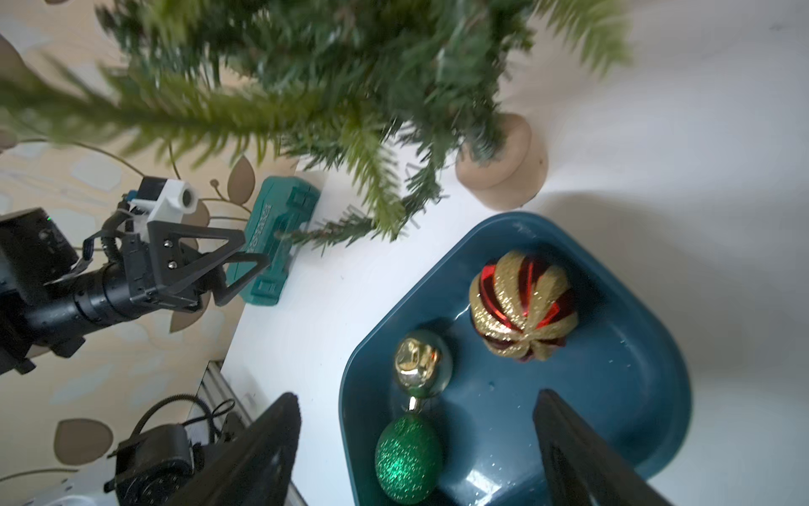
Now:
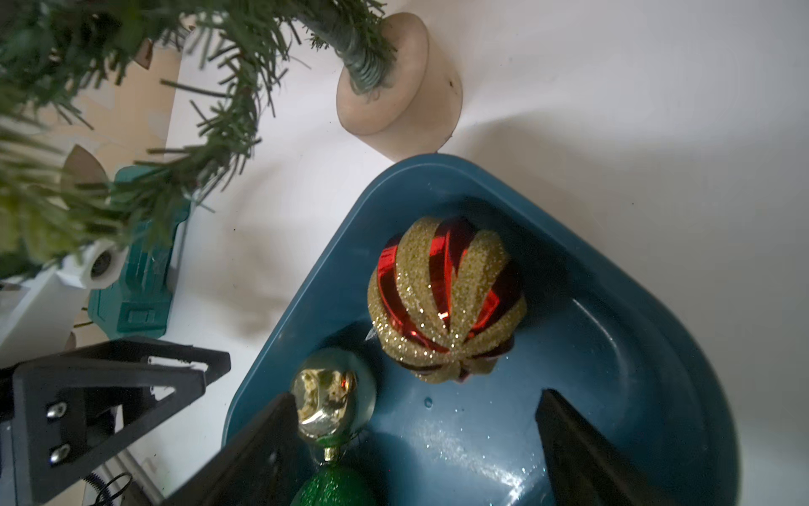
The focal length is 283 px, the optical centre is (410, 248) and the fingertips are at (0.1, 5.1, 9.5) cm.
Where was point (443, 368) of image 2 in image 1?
[517, 344]
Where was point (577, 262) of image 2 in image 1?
[617, 297]
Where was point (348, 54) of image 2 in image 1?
[476, 140]
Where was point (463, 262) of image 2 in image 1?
[540, 281]
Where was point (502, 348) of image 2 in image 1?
[558, 341]
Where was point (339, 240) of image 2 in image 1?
[451, 256]
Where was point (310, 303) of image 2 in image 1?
[418, 296]
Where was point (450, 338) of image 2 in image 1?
[525, 325]
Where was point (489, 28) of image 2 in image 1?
[575, 124]
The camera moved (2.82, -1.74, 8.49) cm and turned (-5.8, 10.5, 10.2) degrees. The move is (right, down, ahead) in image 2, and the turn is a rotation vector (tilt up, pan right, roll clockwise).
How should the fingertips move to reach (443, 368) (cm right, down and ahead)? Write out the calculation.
Same point in image 1: (517, 344)
Lens distortion: small
Without the rotation = (517, 344) rotated by (5.8, -10.5, -10.2) degrees = (471, 295)
Parallax in y = 295 - 368 = -73 px
Pixels from centre = 295 - 248 = 47 px
Depth = (focal length × move down - pixels from centre × move ahead) / parallax = (283 × (-1.74) - 47 × 8.49) / (-73) = (-492.42 - 399.03) / (-73) = -891.45 / (-73) = 12.2 cm
Right of the camera ≈ 1.4 cm
Down from the camera ≈ 4.8 cm
From the fingertips = (right, down, depth) - fingertips = (1.4, 4.8, 12.2) - (0.1, 5.1, 9.5) = (1.3, -0.3, 2.7) cm
Between the fingers? no
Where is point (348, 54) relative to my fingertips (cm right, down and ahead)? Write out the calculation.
Same point in image 1: (476, 140)
Lens distortion: small
Without the rotation = (476, 140) rotated by (5.8, -10.5, -10.2) degrees = (402, 103)
Parallax in x = 402 - 348 = 54 px
Pixels from centre = 402 - 410 = -8 px
Depth = (focal length × move right - pixels from centre × move ahead) / parallax = (283 × 2.82 - (-8) × 8.49) / 54 = (798.06 - (-67.92)) / 54 = 865.98 / 54 = 16.0 cm
Right of the camera ≈ -3.5 cm
Down from the camera ≈ -10.2 cm
From the fingertips = (right, down, depth) - fingertips = (-3.5, -10.2, 16.0) - (0.1, 5.1, 9.5) = (-3.6, -15.3, 6.5) cm
Between the fingers? no
